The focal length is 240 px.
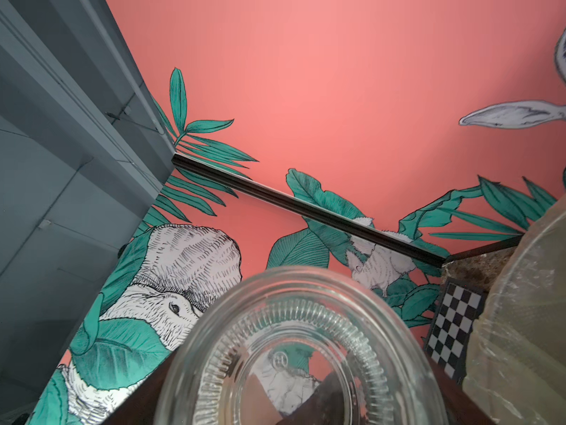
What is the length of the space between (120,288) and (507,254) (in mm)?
985

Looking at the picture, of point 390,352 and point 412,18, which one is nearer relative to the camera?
point 390,352

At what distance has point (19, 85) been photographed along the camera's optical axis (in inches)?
71.56

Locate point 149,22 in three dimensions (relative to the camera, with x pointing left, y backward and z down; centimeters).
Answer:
(24.2, -45.4, -32.3)

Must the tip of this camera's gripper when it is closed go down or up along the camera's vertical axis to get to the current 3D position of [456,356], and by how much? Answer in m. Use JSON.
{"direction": "down", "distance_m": 0.250}

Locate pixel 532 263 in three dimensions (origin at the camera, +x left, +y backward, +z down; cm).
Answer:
(-21.0, -18.8, 4.0)

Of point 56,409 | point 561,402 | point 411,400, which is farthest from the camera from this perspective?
point 56,409

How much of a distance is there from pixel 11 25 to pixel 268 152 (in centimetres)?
199.1

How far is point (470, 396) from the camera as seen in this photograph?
18.8cm

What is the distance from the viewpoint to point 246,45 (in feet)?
1.359

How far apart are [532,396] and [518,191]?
382mm

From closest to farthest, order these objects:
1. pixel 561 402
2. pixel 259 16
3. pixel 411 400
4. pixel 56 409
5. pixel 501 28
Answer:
pixel 411 400
pixel 561 402
pixel 501 28
pixel 259 16
pixel 56 409

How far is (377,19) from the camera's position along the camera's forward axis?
30.4cm

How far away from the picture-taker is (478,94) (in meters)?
0.320

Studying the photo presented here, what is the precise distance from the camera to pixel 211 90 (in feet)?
1.742

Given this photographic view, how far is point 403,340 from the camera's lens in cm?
7.4

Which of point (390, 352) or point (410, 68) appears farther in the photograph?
point (410, 68)

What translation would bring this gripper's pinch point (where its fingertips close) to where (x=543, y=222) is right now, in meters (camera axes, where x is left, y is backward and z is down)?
(-0.207, -0.088, -0.045)

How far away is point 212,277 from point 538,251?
2.255ft

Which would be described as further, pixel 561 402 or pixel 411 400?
pixel 561 402

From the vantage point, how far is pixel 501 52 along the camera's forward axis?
0.900 feet

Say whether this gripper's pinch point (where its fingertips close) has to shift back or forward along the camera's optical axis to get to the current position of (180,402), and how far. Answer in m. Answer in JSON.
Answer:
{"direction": "back", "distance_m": 0.021}

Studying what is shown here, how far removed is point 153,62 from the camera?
20.96 inches

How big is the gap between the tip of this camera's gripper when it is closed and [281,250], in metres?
0.660

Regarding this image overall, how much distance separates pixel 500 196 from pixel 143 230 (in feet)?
2.953

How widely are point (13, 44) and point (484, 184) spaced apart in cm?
246.4

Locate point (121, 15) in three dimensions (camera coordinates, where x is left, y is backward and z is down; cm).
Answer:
(29.8, -46.6, -34.1)
